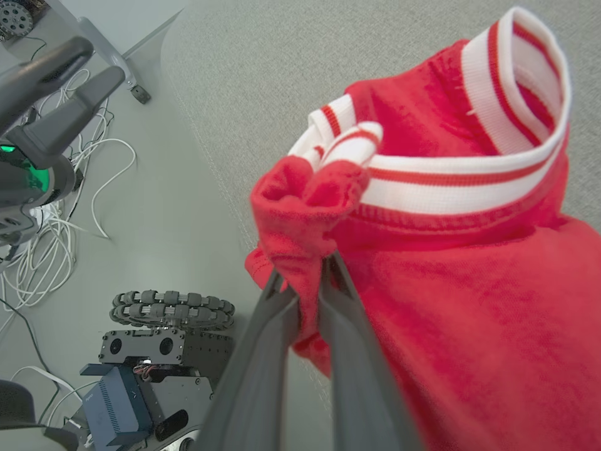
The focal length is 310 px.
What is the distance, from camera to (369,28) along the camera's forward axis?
10.51 inches

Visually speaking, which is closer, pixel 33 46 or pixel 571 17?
pixel 571 17

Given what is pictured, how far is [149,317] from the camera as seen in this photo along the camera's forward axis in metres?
0.442

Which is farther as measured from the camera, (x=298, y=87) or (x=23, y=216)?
(x=298, y=87)

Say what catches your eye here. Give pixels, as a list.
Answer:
- red garment (493, 313)

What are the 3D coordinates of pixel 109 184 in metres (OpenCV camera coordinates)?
(-0.550, -0.119, 0.882)

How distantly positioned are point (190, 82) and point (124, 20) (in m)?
0.792

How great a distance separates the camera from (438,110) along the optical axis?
124 mm

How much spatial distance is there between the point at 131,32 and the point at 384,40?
1033mm

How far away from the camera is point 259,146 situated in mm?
294

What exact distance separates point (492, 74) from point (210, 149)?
28.1cm

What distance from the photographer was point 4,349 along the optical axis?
80.0cm

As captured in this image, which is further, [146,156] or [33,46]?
[33,46]

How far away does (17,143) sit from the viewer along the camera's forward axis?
155 mm

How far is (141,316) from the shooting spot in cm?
43.9

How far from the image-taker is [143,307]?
0.442 metres

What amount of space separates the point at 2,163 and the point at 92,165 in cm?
96.8

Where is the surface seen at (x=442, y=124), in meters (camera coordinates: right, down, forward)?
(0.058, -0.041, 0.125)
